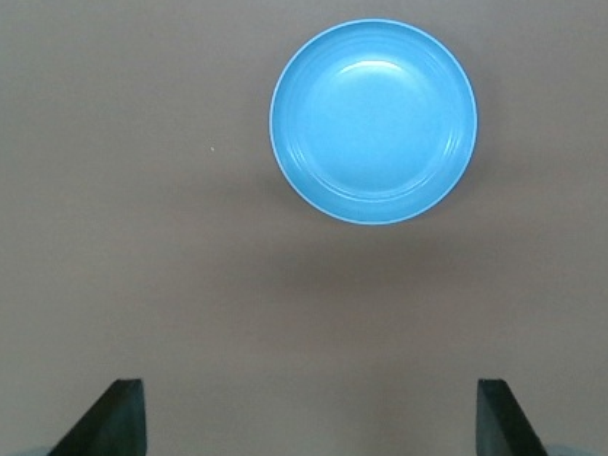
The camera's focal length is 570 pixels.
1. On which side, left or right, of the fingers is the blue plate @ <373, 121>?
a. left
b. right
b.
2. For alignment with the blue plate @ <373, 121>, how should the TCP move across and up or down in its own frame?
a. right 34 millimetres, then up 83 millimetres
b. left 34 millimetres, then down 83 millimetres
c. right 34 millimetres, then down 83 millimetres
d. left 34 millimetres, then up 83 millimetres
a.
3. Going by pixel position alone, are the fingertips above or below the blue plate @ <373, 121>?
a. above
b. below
b.
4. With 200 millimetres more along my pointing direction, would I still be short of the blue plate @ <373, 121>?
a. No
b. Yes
b.
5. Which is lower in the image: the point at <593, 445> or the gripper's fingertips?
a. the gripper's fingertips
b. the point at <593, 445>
b.
